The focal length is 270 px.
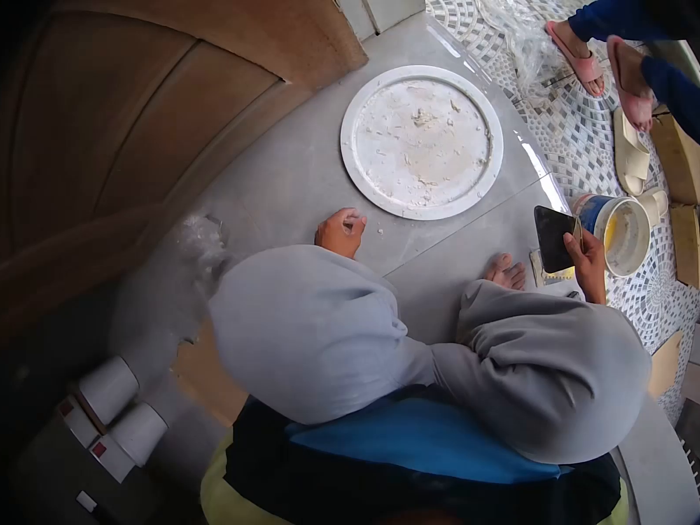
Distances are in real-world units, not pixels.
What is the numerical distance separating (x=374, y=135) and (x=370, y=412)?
447 millimetres

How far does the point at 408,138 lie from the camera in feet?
1.475

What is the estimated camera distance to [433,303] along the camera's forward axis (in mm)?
532

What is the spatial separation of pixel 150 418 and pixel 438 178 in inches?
88.35

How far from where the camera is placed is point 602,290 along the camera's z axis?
0.280 meters

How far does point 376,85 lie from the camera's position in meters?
0.418

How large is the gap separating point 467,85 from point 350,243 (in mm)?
367

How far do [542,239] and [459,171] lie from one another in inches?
7.68

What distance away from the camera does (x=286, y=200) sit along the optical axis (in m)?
0.556

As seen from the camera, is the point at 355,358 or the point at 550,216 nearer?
the point at 355,358

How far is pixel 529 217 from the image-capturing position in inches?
16.96

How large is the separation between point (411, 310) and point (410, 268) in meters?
0.088

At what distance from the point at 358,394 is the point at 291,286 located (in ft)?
0.384

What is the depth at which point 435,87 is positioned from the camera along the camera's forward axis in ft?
1.311

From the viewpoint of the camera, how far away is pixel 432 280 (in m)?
0.527

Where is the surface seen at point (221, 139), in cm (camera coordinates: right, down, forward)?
(-24.8, -23.7, 43.3)

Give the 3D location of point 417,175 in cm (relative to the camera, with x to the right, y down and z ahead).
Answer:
(12.2, -16.2, 46.8)

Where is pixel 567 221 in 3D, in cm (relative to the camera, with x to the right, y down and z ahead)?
(34.7, -7.1, 32.4)

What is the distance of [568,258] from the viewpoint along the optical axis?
0.333 m
